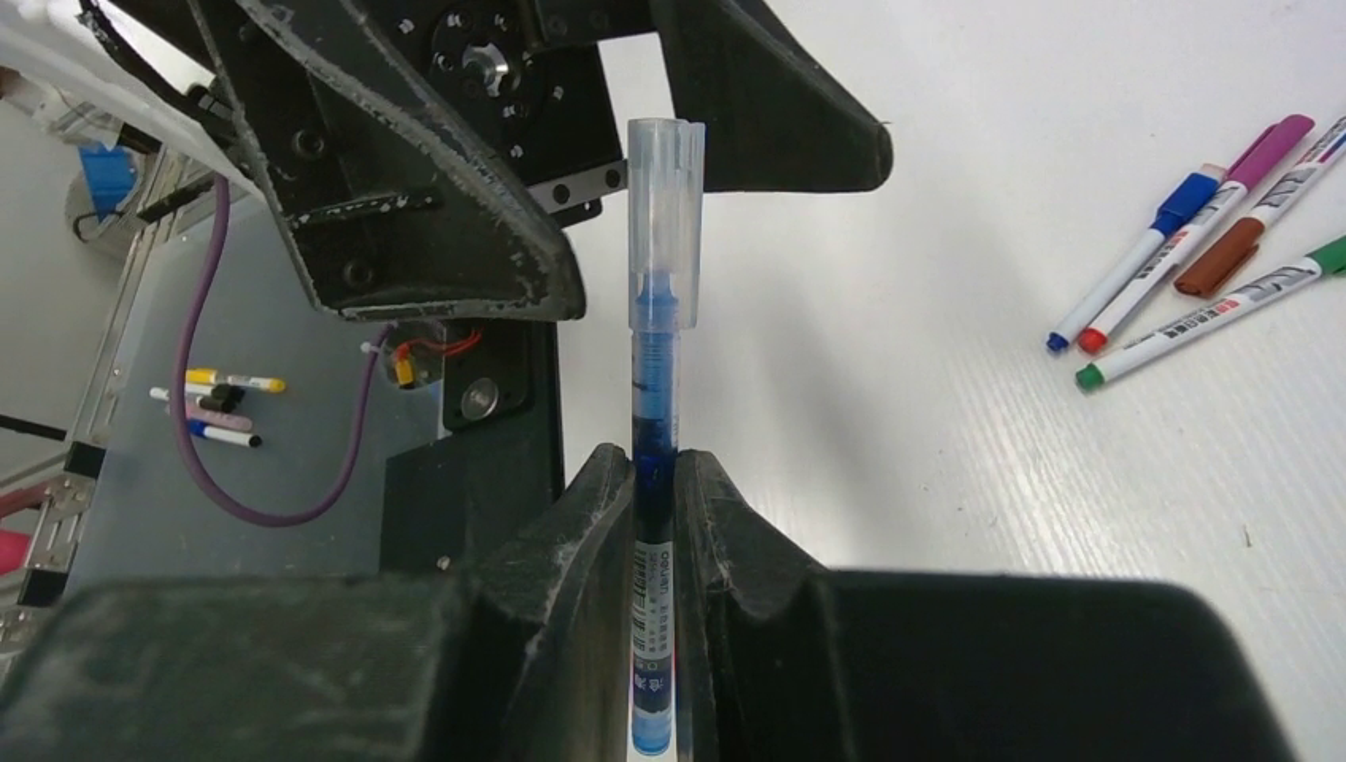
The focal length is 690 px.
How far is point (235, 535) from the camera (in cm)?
51.9
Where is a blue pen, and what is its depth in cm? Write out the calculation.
Position in the image: (1180, 207)
Edges: (1047, 345), (1219, 167)
Size in pixels = sqrt((1219 - 1047)^2 + (345 - 167)^2) = 248 px
True size: about 11.1 cm
Distance = focal length * true size / size in pixels = 690 * 11.1 / 248 = 30.9 cm
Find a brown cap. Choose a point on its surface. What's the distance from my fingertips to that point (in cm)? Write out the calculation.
Where the fingertips would meet: pixel (656, 462), depth: about 14.9 cm
Brown cap: pixel (1230, 253), depth: about 29.4 cm
Ahead = object depth - fingertip depth = 29.4 - 14.9 = 14.5 cm
Right of the fingertips: about 24.7 cm
Down from the fingertips: about -7.2 cm
Total distance = sqrt(ahead^2 + right^2 + down^2) = sqrt(14.5^2 + 24.7^2 + (-7.2)^2) = 29.5 cm
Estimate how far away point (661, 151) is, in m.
0.122
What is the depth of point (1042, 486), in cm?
29.6
